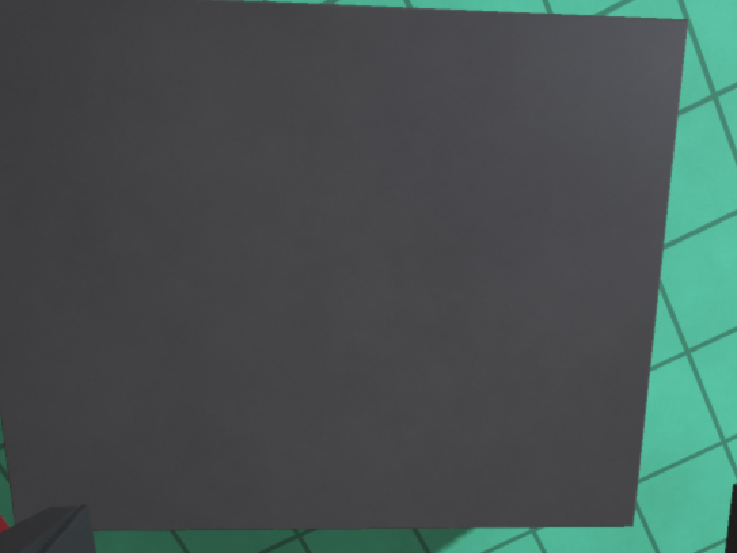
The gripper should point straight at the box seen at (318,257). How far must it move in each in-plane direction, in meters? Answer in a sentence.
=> Getting the TCP in line with the box seen at (318,257) takes 0.032 metres left and 0.025 metres up.
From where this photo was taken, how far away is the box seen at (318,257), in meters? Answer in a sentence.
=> The camera sees the box seen at (318,257) at a depth of 0.213 metres.
